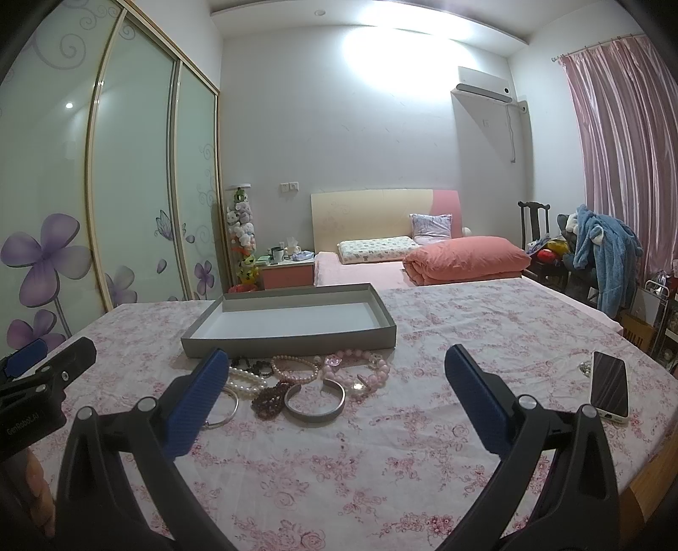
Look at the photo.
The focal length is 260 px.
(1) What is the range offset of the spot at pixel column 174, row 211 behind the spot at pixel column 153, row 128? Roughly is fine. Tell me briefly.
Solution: Close to 0.3 metres.
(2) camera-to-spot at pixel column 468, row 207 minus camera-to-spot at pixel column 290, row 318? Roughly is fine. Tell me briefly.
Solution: 2.0 metres more distance.
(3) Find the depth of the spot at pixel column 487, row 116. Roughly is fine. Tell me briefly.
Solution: 2.2 metres from the camera.
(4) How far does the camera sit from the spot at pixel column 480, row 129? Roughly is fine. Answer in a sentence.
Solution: That's 2.3 metres.
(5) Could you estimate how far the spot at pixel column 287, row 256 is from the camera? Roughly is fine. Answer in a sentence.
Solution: The camera is 2.3 metres from the spot at pixel column 287, row 256.
